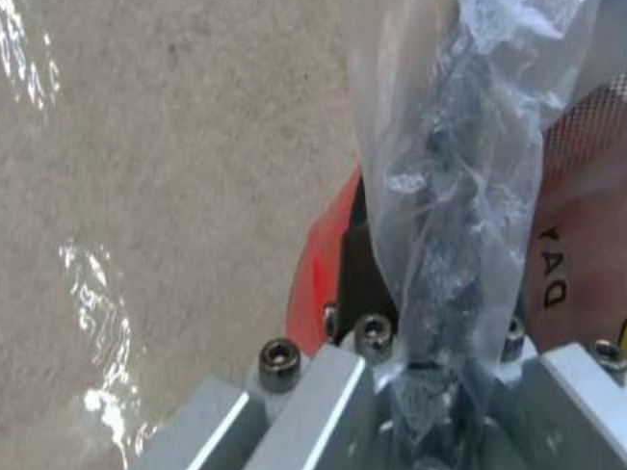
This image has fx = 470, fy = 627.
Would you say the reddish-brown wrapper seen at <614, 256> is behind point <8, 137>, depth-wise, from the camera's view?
Nope.
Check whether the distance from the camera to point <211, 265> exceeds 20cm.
Yep.
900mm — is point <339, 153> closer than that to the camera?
Yep.
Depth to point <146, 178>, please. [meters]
0.457m.
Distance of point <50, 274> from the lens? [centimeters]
43.3cm.
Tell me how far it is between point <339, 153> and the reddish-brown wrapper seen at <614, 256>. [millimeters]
308mm.
